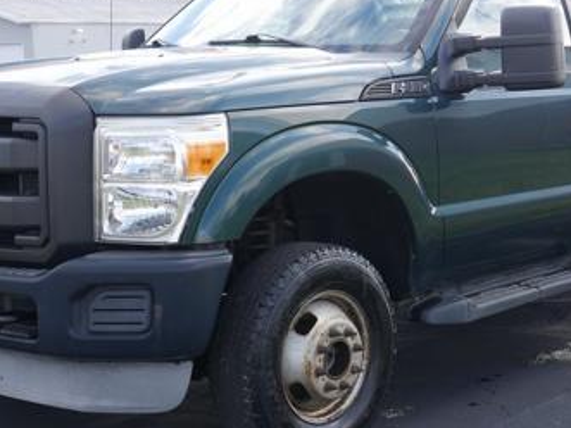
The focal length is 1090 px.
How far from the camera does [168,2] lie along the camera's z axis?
45.7 metres

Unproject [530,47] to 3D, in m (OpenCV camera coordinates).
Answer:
(1.03, -0.70, 4.56)

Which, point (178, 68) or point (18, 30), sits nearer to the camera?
point (178, 68)

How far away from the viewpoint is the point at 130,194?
12.6 ft

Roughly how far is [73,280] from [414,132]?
1649mm

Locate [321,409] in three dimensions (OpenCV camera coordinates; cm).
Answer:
(15, 79, 441)

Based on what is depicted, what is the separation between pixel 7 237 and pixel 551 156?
9.05 feet

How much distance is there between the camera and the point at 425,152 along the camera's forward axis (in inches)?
186

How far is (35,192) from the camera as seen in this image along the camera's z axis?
3935 millimetres

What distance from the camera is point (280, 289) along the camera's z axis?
410cm

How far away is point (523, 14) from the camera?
4.56 metres

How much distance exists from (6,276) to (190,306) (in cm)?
68

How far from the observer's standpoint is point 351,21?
5095 mm

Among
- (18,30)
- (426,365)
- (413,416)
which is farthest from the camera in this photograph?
(18,30)

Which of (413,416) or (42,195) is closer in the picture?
(42,195)

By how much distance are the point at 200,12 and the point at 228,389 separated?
2.49m

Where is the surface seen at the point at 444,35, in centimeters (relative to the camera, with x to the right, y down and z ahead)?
(71, -80, 489)

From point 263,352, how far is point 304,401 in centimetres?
46

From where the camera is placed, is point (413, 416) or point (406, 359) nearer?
point (413, 416)

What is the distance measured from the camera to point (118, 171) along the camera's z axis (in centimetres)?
384

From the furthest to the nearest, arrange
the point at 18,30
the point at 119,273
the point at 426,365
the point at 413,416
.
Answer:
the point at 18,30 > the point at 426,365 > the point at 413,416 > the point at 119,273

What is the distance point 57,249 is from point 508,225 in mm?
2314

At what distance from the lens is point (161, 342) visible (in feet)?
12.6
